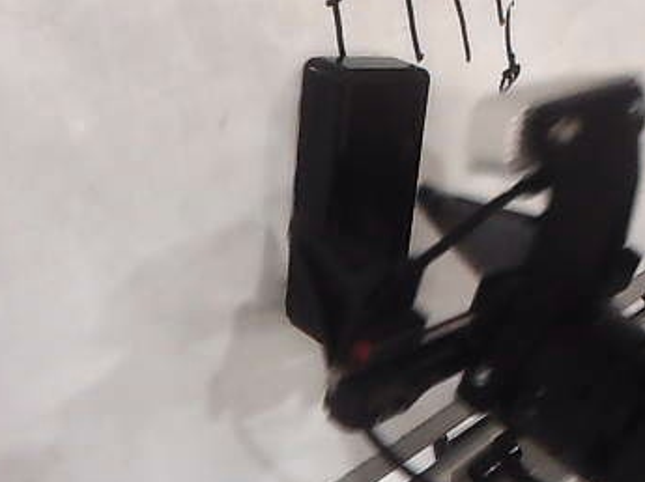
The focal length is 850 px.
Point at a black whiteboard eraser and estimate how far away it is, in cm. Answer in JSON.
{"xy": [363, 105], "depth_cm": 34.0}
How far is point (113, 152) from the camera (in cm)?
30.9
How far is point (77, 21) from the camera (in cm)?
28.5
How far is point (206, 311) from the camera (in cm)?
36.2
